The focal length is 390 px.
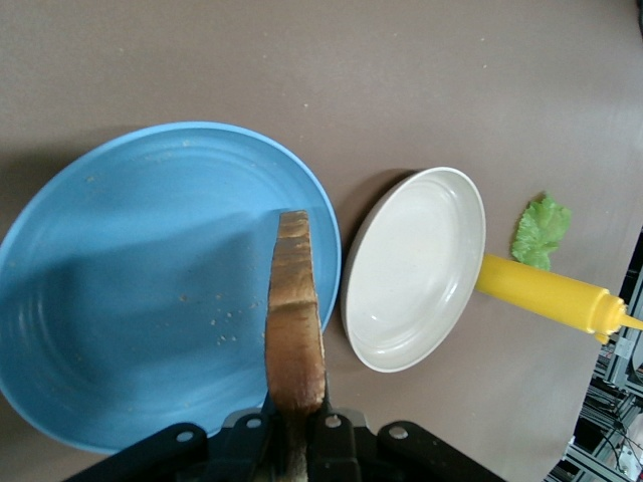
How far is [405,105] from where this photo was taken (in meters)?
0.325

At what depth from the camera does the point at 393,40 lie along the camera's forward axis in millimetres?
298

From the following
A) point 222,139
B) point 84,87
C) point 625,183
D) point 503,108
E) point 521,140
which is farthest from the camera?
point 625,183

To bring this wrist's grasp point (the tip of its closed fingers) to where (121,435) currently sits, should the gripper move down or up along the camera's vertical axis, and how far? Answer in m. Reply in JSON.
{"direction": "down", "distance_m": 0.048}

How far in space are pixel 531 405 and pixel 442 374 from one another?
1.464 feet

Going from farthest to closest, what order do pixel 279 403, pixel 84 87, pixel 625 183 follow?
1. pixel 625 183
2. pixel 84 87
3. pixel 279 403

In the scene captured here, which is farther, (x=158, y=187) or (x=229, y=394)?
(x=229, y=394)

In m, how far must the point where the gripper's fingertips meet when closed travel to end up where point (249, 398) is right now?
0.129

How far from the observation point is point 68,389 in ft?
0.675

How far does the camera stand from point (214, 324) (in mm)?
258

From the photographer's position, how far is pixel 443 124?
0.364m

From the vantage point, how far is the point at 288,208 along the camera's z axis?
267mm

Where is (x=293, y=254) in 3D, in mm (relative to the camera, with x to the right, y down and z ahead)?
(-13, 4, 162)

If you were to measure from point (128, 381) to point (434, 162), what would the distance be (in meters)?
0.308

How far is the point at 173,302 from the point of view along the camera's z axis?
9.28 inches

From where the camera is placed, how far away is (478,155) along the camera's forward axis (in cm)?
41.7

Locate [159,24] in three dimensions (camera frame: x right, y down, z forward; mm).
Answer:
(-84, -113, 196)

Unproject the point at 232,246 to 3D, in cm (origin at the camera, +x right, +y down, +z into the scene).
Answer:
(-5.9, 0.1, 25.1)

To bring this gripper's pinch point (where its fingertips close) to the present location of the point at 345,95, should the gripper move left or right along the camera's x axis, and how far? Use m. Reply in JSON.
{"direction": "right", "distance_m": 0.025}

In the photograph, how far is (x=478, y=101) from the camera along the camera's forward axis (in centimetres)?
39.0

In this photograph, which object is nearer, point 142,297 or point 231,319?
point 142,297

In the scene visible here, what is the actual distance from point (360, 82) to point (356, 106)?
1.7cm

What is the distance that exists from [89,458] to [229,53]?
256mm

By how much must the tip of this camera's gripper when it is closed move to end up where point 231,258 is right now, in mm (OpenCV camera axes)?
(-50, -54, 89)

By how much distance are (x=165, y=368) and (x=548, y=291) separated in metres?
0.374

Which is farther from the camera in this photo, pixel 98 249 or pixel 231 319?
pixel 231 319

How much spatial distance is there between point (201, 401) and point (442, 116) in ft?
1.022
